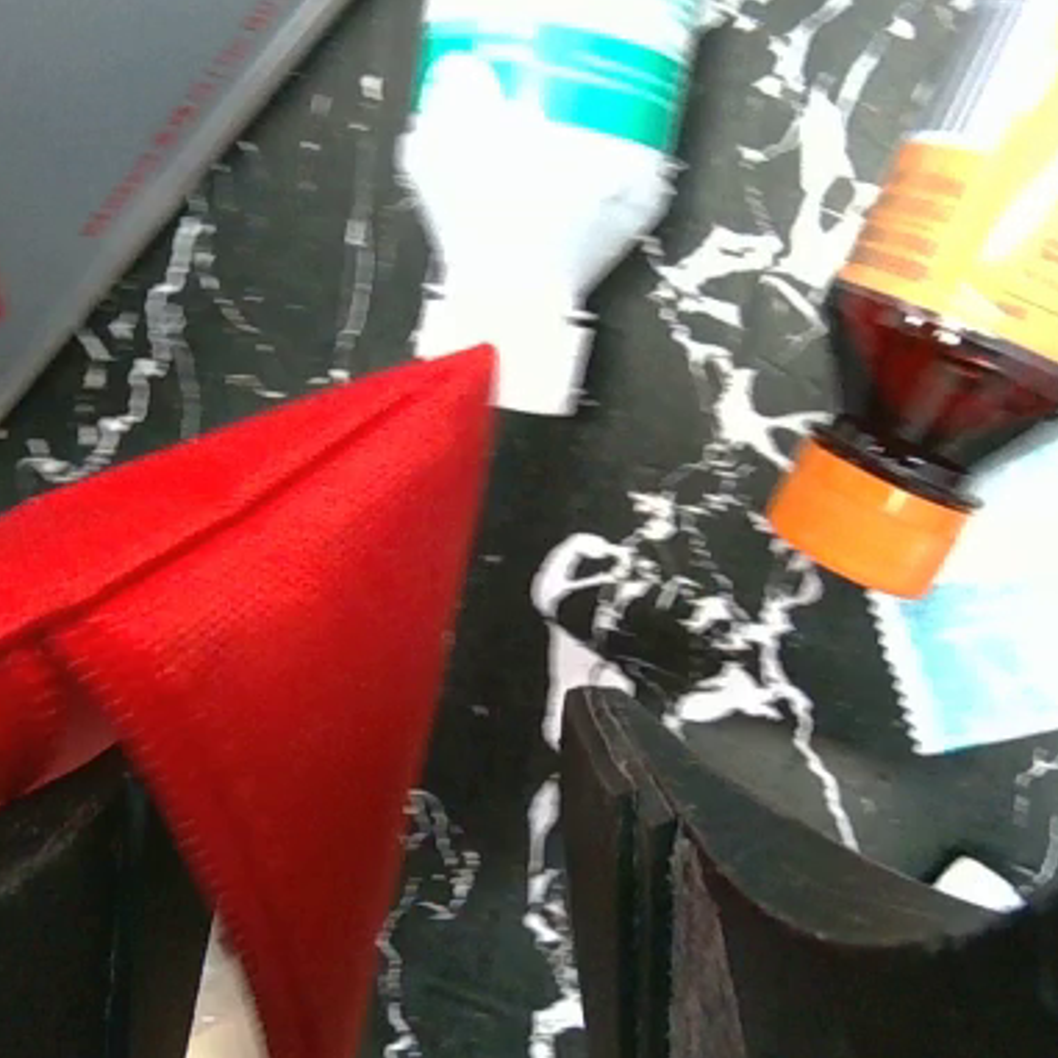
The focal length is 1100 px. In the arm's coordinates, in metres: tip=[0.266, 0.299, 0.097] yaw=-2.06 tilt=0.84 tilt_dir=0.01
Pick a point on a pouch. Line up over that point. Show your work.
Pouch: pixel (295, 634)
Going straight down, the gripper lands at: (398, 705)
Offset right in the picture ~ 0.004 m
Offset up in the picture ~ 0.016 m
Picture right, in the arm's axes = (cos(yaw), sin(yaw)) = (cos(-2.06), sin(-2.06)) = (-0.470, -0.883)
Picture up, in the arm's axes = (-sin(yaw), cos(yaw)) = (0.883, -0.470)
Move = offset right * picture right + offset up * picture up = 0.004 * (-0.470, -0.883) + 0.016 * (0.883, -0.470) = (0.012, -0.011) m
Target = tip + move = (0.266, 0.299) + (0.012, -0.011) = (0.278, 0.288) m
Distance to move = sqrt(0.012**2 + (-0.011)**2) = 0.016 m
Lined up to begin with (within 0.02 m)? 0.016 < 0.02, so yes
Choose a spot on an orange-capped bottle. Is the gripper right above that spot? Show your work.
Orange-capped bottle: pixel (1039, 184)
Going straight down, the gripper lands at: (398, 705)
Offset right in the picture ~ 0.073 m
Offset up in the picture ~ 0.069 m
Picture right, in the arm's axes = (cos(yaw), sin(yaw)) = (cos(-2.06), sin(-2.06)) = (-0.470, -0.883)
Picture up, in the arm's axes = (-sin(yaw), cos(yaw)) = (0.883, -0.470)
Move = offset right * picture right + offset up * picture up = 0.073 * (-0.470, -0.883) + 0.069 * (0.883, -0.470) = (0.027, -0.097) m
Target = tip + move = (0.266, 0.299) + (0.027, -0.097) = (0.293, 0.202) m
Distance to move = sqrt(0.027**2 + (-0.097)**2) = 0.101 m
Lined up (within 0.02 m)? 0.101 >= 0.02, so no
